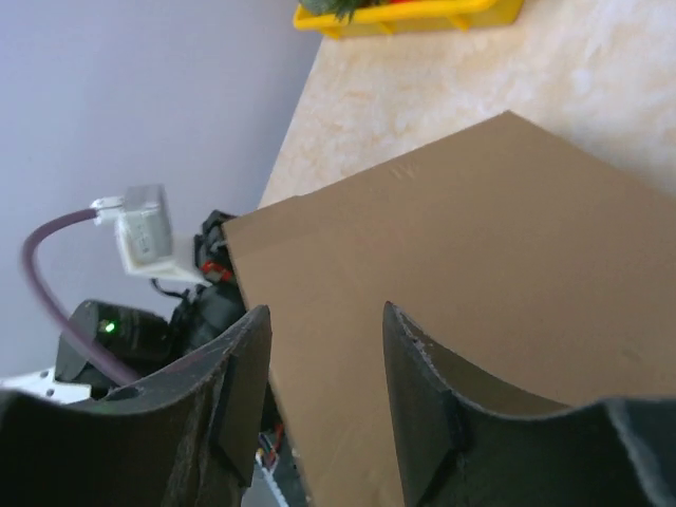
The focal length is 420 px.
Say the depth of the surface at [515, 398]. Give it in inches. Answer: 2.8 in
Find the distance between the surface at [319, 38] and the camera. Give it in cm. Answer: 72.9 cm
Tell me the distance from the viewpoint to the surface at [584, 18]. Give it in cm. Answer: 35.7 cm
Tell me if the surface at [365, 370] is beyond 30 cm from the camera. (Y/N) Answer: N
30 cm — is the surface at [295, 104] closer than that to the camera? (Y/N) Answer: N
